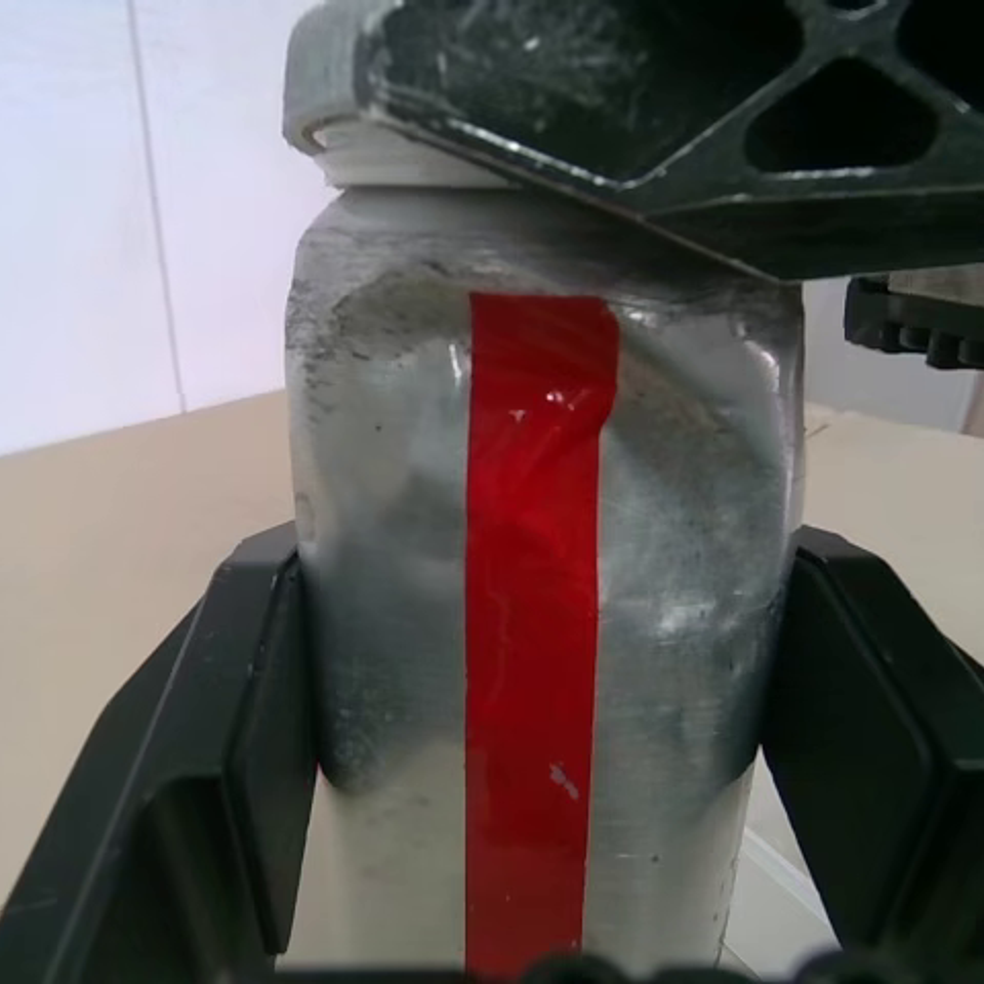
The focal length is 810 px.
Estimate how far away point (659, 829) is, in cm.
7.9
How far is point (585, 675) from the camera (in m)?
0.071
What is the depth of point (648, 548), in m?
0.068
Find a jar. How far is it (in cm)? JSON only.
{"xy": [546, 679], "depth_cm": 7.1}
